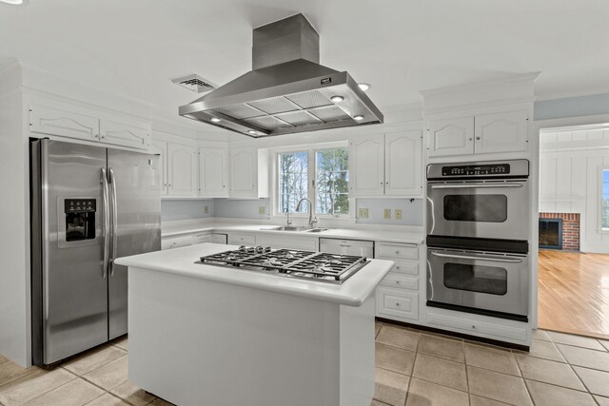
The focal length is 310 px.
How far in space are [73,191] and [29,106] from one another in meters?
0.72

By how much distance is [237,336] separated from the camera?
5.49 ft

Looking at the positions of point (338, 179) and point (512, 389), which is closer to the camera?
point (512, 389)

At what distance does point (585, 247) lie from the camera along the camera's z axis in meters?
6.80

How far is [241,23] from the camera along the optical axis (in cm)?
180

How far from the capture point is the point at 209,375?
5.81 ft

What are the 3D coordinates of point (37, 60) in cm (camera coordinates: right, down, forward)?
(-198, -106, 230)

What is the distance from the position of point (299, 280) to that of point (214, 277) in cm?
46

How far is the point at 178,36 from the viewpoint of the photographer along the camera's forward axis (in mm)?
1956

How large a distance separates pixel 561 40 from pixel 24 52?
3.68 m

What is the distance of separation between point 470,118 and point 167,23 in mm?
2589

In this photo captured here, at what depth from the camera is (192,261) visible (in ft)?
6.63

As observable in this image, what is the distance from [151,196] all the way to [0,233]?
1154 mm

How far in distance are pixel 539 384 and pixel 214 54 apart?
3301mm

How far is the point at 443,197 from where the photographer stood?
2.99m

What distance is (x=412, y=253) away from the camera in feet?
10.3

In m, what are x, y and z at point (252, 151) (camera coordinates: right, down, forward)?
(-0.75, -0.74, 4.49)

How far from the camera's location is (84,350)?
2.59m

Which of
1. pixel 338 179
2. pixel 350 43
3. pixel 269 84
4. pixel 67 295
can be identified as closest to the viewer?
pixel 269 84

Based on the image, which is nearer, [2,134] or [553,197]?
[2,134]

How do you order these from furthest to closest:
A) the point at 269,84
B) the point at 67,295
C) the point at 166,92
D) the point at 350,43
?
the point at 166,92, the point at 67,295, the point at 350,43, the point at 269,84

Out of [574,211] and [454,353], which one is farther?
[574,211]

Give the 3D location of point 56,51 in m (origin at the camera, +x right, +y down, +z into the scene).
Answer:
(-1.74, -1.06, 2.17)
